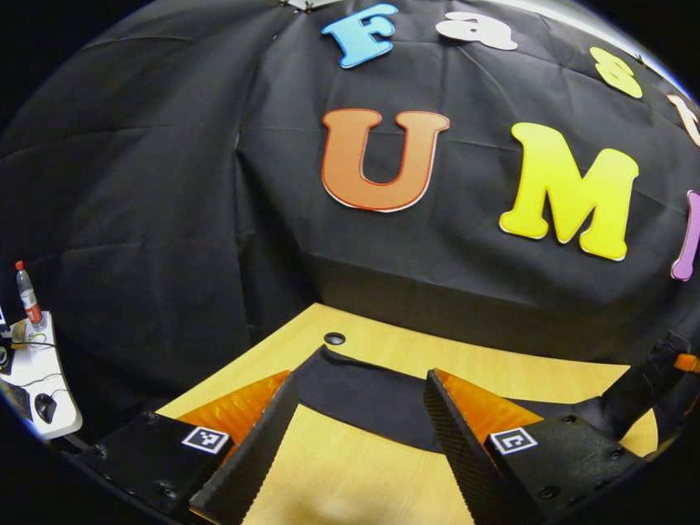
**From the camera's point of view, is the surface at x=167, y=351 more than 31 centimetres away? (Y/N)**
Y

**Is the surface at x=564, y=373 at less than 30 centimetres from the camera? (Y/N)**
N

**Range to the surface at x=256, y=286?**
about 82.6 centimetres

**The surface at x=214, y=264 is how far from the camera?**
about 73.9 centimetres

**how far away is the surface at x=234, y=89 from the camera in this shot**
about 58.8 centimetres

